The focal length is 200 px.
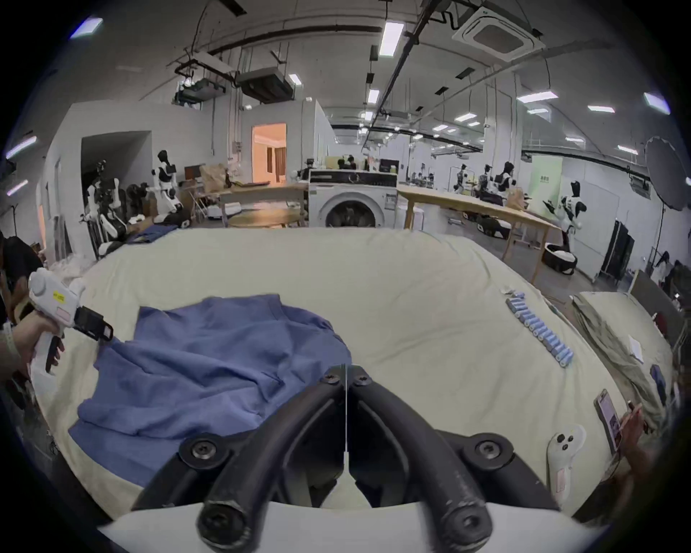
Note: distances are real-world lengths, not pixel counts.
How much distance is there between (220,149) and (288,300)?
20.844 ft

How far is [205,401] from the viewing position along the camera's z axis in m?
0.197

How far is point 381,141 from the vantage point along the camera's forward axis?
6.549m

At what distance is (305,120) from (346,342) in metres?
6.470

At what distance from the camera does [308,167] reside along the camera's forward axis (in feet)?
7.955

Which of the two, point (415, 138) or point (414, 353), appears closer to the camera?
point (414, 353)

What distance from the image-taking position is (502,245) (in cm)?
290.1

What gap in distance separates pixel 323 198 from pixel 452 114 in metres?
7.847

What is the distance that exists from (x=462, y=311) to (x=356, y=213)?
3.582ft

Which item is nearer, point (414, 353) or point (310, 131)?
point (414, 353)

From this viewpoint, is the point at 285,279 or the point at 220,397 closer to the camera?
the point at 220,397

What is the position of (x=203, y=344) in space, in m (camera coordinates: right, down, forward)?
(-0.240, 0.113, 0.279)

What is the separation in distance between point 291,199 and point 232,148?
5237 millimetres

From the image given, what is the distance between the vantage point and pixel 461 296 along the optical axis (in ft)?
1.543

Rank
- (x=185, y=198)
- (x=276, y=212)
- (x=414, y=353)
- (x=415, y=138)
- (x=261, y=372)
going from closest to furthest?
(x=261, y=372), (x=414, y=353), (x=276, y=212), (x=185, y=198), (x=415, y=138)

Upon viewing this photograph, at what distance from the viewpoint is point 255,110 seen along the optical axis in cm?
436.1

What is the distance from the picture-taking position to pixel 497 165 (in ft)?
13.907

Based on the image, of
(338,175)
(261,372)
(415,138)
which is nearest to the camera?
(261,372)

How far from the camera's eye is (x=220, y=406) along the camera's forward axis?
7.77 inches

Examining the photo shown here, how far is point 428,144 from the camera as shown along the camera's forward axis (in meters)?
6.053

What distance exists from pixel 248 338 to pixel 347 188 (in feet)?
3.804

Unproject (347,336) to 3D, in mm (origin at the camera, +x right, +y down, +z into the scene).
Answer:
(4, 105, 346)

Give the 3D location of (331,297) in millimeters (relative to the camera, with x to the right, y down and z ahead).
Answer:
(-32, 46, 446)
